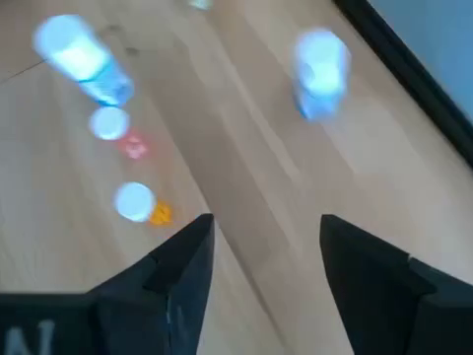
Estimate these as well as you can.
side-to-side offset of the small white-capped bottle near (x=66, y=43) from fingertips
A: right: 14 cm
B: left: 14 cm

B

On which side, left or right, of the fingers is the white cap near (x=134, y=200)?
A: left
B: right

A

Determine the axial distance between the fingertips and the white cap near (x=134, y=200).
A: 25 cm
B: 11 cm

B

I'm the arm. In my wrist camera, how far is the small white-capped bottle near (x=66, y=43) above or below where I'm pointing?
A: down: 7 cm
B: up: 7 cm

B

Quick check: fingertips to the small white-capped bottle near (x=66, y=43), along the approach axis, how far?
A: 9 cm
B: 34 cm
C: 17 cm
D: 5 cm

C

